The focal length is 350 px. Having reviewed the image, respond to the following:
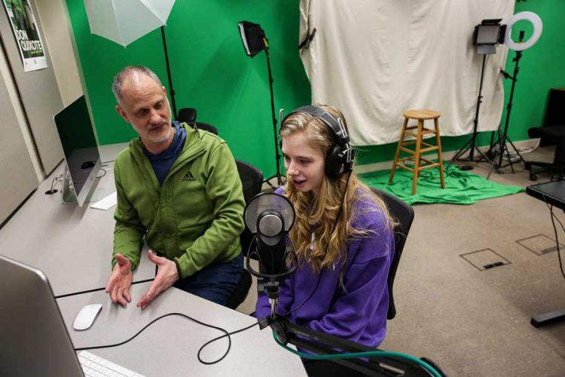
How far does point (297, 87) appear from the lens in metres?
3.50

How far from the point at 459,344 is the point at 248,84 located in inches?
104

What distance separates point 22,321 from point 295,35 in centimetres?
331

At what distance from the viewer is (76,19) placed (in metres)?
2.74

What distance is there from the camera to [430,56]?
352 cm

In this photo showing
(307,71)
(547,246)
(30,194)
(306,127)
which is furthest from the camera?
(307,71)

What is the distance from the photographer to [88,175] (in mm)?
1811

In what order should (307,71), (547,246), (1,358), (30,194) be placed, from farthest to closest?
(307,71) → (547,246) → (30,194) → (1,358)

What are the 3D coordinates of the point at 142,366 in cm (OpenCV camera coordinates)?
(-34, 44, 87)

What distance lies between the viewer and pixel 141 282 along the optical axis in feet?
3.89

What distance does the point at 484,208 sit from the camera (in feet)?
10.1

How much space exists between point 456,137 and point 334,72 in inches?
73.1

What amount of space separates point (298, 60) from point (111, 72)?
1.67 metres

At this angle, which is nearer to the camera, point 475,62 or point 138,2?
point 138,2

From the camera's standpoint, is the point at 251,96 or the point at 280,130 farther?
the point at 251,96

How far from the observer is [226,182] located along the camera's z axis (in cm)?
141

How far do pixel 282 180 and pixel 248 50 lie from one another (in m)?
1.29

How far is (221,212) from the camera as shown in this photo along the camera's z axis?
1.40 metres

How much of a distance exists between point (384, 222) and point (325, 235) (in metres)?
0.17

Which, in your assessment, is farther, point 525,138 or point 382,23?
point 525,138

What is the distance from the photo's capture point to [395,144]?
3.96 meters

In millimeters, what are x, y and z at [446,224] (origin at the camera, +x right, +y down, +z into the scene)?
(1336, 292, 2875)

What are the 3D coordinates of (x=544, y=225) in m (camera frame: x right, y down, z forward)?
(2.04, 0.28, 2.75)
